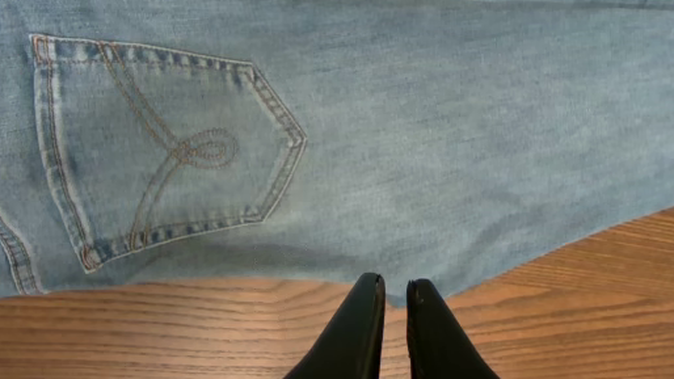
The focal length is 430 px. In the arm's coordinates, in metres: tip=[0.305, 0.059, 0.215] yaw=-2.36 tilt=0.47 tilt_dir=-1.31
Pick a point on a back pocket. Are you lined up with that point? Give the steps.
Back pocket: at (171, 135)
Where the gripper would land: (322, 173)
Gap right in the image ≈ -0.101 m
Gap up in the image ≈ 0.028 m
Image right, in the arm's axes = (cos(yaw), sin(yaw)) = (cos(-2.36), sin(-2.36)) = (-0.710, -0.704)
Image up, in the arm's axes = (-sin(yaw), cos(yaw)) = (0.704, -0.710)
Move = gap right × image right + gap up × image up = -0.101 × (-0.710, -0.704) + 0.028 × (0.704, -0.710) = (0.091, 0.051) m
Target = tip + move = (0.305, 0.059) + (0.091, 0.051) = (0.396, 0.110) m
Distance to move = √(0.091² + 0.051²) = 0.104 m
Lined up (within 0.02 m)? 0.104 ≥ 0.02, so no
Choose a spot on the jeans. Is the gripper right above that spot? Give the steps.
Jeans: at (279, 110)
Where the gripper would land: (322, 173)
Gap right in the image ≈ -0.029 m
Gap up in the image ≈ 0.046 m
Image right, in the arm's axes = (cos(yaw), sin(yaw)) = (cos(-2.36), sin(-2.36)) = (-0.710, -0.704)
Image up, in the arm's axes = (-sin(yaw), cos(yaw)) = (0.704, -0.710)
Move = gap right × image right + gap up × image up = -0.029 × (-0.710, -0.704) + 0.046 × (0.704, -0.710) = (0.053, -0.012) m
Target = tip + move = (0.305, 0.059) + (0.053, -0.012) = (0.358, 0.047) m
Distance to move = √(0.053² + (-0.012)²) = 0.054 m
Lined up (within 0.02 m)? 0.054 ≥ 0.02, so no
